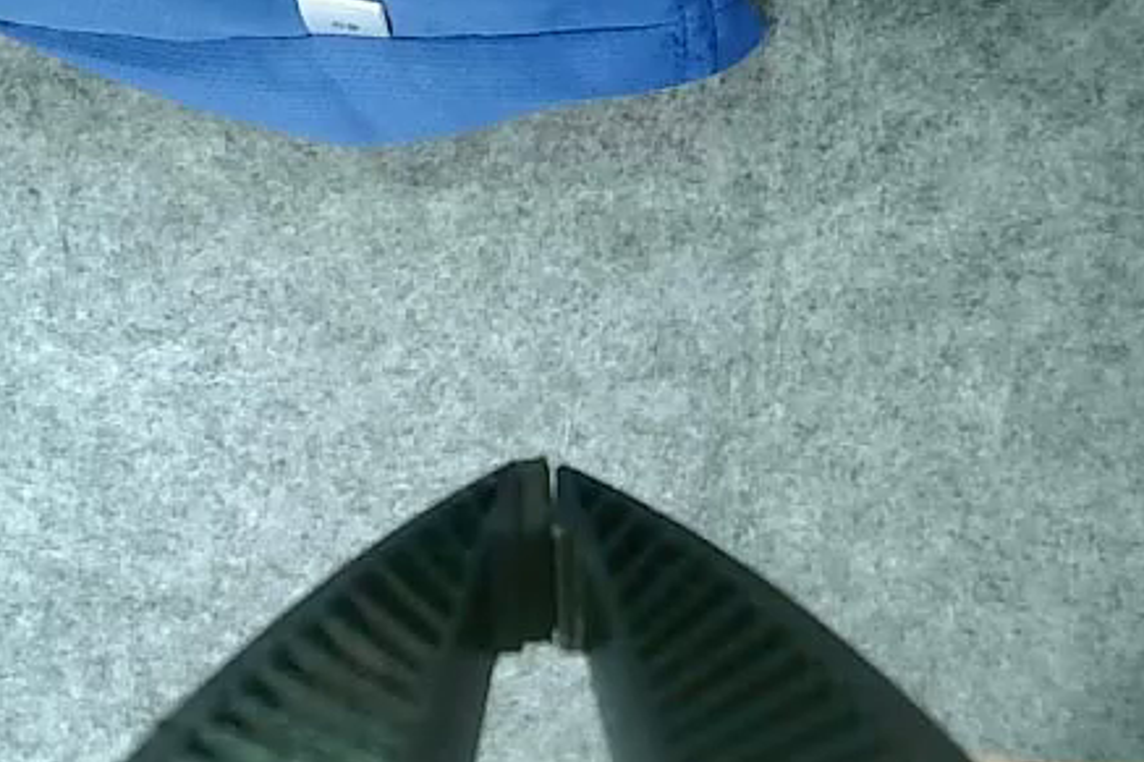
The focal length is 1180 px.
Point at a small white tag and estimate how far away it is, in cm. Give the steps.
Pixel: (328, 11)
Edges: (298, 11), (385, 14)
Apparent size = sqrt((385 - 298)**2 + (14 - 11)**2) = 87 px
Actual size ~ 1.4 cm
Depth = focal length * actual size / apparent size = 1180 * 1.4 / 87 = 19.0 cm
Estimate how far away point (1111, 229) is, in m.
0.221
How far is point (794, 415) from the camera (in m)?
0.235
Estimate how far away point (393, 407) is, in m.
0.246
